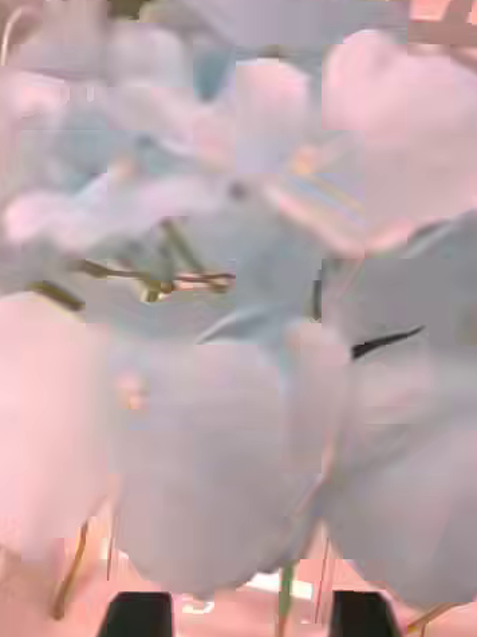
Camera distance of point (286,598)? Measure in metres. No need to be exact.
approx. 0.25 metres
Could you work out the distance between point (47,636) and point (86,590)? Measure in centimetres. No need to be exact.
approx. 3 centimetres
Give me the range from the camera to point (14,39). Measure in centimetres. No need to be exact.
approx. 19 centimetres
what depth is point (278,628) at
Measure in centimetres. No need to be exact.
approx. 25 centimetres
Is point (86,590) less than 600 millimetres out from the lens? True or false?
true
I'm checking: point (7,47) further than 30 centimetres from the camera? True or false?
false
